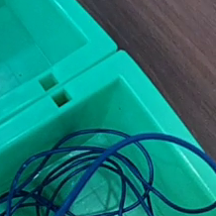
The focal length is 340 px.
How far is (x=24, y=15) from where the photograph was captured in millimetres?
213

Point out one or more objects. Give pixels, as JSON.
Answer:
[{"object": "dark blue cable", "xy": [106, 151]}]

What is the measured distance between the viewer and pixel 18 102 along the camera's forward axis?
133 millimetres

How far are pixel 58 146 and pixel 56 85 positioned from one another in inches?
1.48

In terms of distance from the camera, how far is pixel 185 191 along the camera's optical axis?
141mm

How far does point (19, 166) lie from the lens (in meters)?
0.15

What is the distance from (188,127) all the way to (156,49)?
6.0 cm

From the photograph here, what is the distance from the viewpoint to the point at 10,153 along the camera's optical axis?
133mm

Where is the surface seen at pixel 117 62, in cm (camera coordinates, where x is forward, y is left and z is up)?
(14.2, -0.4, 1.9)

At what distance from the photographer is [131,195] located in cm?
19.7

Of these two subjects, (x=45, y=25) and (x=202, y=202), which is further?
(x=45, y=25)

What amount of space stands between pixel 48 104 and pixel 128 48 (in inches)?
4.73

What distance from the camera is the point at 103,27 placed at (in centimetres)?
24.3

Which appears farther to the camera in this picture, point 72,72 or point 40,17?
point 40,17

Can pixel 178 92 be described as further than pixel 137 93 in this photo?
Yes

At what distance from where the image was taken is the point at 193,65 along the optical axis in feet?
0.79

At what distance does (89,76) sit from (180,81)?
11.2 centimetres

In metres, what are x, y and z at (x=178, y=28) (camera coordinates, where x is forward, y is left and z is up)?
(0.249, -0.055, 0.059)
